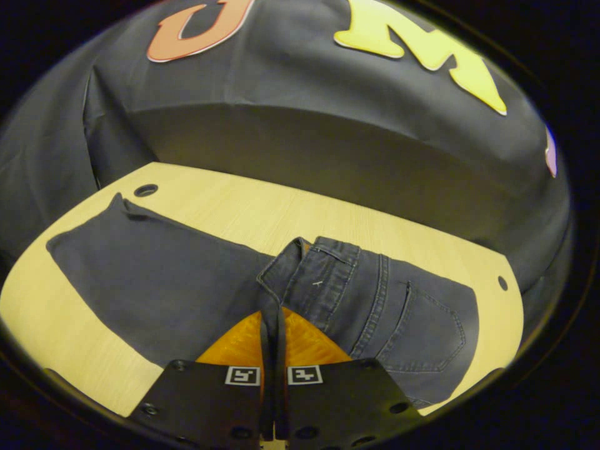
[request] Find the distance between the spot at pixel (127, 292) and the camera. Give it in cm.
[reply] Approximately 14.4 cm.
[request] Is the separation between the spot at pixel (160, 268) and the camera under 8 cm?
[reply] no
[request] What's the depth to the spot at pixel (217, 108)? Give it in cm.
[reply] It's 28.0 cm away.
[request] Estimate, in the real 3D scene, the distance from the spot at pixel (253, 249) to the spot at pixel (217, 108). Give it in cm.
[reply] About 28.6 cm.
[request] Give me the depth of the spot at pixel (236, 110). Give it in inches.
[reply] 11.1 in, roughly.
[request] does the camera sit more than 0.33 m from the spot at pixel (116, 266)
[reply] no
